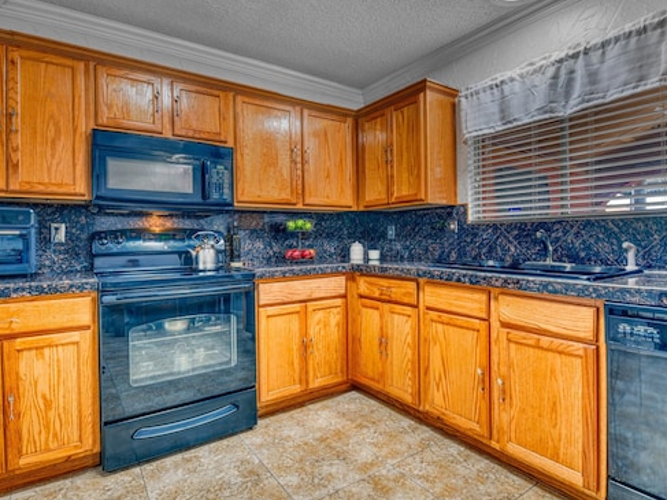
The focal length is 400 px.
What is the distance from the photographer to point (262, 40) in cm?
285

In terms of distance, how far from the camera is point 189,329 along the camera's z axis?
2.35 meters

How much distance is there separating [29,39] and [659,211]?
3.33 metres

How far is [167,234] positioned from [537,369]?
92.6 inches

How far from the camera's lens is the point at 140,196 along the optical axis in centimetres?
245

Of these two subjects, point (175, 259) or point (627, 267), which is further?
point (175, 259)

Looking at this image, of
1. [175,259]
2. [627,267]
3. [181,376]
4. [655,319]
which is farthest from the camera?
[175,259]

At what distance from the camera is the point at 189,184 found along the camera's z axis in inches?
103

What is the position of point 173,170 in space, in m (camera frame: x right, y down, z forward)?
(-1.00, -0.50, 2.57)

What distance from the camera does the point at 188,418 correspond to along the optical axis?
2.33 meters

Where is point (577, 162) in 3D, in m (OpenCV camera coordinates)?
(1.39, -0.50, 2.24)

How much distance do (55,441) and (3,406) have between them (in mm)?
293

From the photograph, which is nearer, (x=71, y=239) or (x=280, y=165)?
(x=71, y=239)

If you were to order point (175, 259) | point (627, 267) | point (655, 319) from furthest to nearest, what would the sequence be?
point (175, 259) > point (627, 267) > point (655, 319)

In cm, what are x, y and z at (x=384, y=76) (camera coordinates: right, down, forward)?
(44, -150, 348)

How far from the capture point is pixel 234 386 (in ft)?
8.15

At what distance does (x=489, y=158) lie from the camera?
109 inches

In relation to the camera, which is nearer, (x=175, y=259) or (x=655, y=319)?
(x=655, y=319)

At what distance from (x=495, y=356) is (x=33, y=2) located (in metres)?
3.25

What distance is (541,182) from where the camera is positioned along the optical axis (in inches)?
96.7

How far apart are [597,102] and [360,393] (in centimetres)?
241

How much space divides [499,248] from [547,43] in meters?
1.28

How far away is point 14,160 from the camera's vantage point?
220 cm
